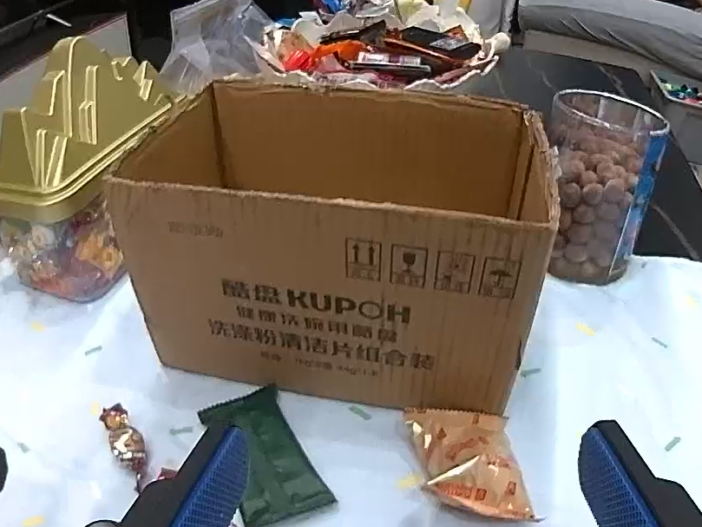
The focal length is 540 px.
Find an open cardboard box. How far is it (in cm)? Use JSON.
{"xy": [346, 290], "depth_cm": 26.4}
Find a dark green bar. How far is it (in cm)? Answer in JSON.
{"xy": [272, 459], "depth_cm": 28.6}
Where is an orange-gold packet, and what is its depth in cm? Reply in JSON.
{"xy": [476, 464], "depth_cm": 25.6}
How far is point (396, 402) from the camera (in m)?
0.321
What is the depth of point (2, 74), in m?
1.021
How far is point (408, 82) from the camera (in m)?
0.531
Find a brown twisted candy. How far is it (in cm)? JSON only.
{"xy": [127, 446], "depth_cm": 27.4}
